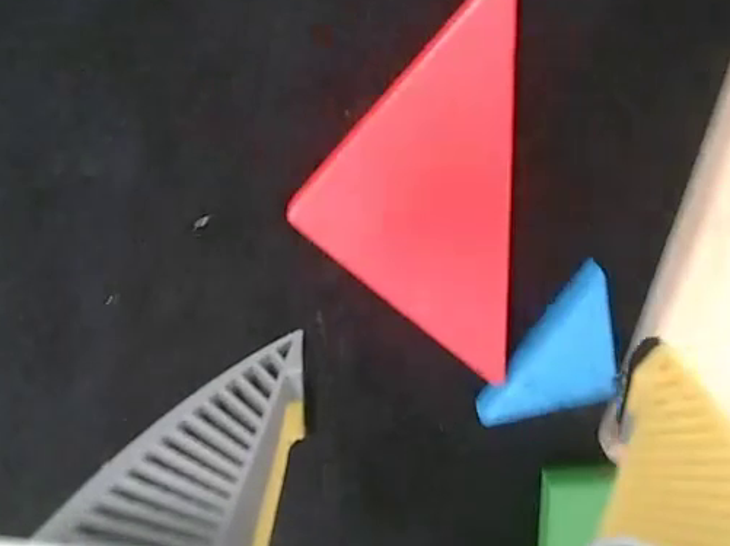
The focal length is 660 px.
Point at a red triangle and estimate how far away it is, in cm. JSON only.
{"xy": [407, 206], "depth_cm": 14.3}
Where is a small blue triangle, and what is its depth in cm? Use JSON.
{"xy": [561, 367], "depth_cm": 15.9}
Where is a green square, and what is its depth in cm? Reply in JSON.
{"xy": [574, 494], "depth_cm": 17.4}
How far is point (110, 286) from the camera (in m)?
0.159
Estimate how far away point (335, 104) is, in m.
0.142
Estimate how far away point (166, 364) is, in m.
0.168
